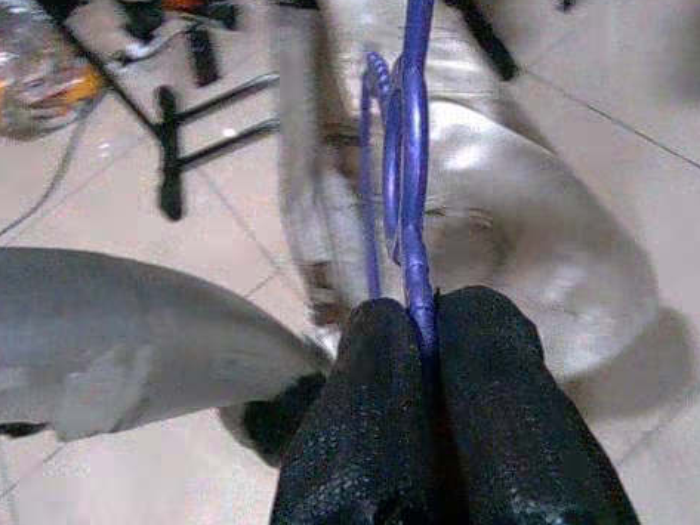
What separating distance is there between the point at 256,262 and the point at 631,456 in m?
0.66

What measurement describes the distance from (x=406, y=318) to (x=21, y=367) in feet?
0.82

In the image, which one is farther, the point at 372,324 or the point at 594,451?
the point at 372,324

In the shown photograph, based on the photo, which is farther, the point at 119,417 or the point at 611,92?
the point at 611,92

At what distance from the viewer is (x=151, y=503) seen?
2.949 ft

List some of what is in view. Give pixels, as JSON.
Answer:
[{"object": "purple wire", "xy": [413, 132]}]

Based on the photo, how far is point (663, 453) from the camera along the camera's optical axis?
0.69m

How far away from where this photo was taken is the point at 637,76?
3.175 ft

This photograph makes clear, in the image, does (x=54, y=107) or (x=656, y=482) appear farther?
(x=54, y=107)

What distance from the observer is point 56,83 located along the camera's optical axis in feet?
4.79

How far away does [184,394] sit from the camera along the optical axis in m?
0.38

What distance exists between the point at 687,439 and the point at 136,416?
0.63 metres

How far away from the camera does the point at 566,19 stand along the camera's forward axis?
1092 millimetres

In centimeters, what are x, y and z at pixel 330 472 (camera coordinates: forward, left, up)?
(6.1, 0.2, -2.2)

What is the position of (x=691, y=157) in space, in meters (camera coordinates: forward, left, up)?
(0.872, -0.516, 0.158)

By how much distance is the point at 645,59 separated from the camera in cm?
97.7

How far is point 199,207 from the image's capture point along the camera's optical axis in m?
1.19

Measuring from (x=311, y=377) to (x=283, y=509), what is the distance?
0.44 metres
